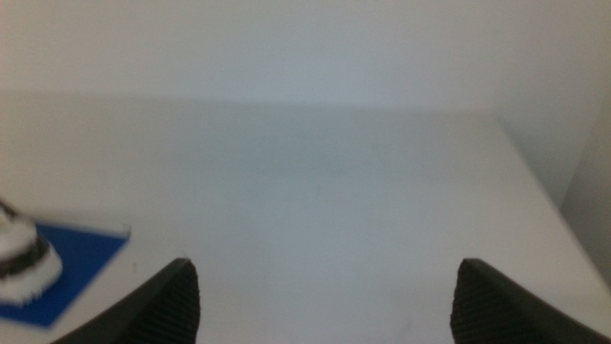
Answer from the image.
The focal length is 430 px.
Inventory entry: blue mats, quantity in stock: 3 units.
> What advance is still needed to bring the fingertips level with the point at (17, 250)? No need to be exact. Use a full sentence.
Along the tool axis, the point at (17, 250) sits beyond the tool tip by 168 millimeters.
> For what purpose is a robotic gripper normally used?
Grasping and holding objects.
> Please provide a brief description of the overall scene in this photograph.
The photograph is blurry and shows a mostly empty, pale surface with a plain, light-coloured wall behind it. At the left edge, a rounded white object with dark markings rests on or beside a flat blue area. Two dark gripper fingers are visible along the bottom edge.
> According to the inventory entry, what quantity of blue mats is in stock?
The inventory entry lists 3 units of blue mats in stock.
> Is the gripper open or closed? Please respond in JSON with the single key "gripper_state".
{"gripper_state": "open"}
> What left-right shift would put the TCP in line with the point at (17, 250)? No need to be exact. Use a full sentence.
Laterally, the point at (17, 250) lies away from the gripper tips by 212 millimeters to the left.
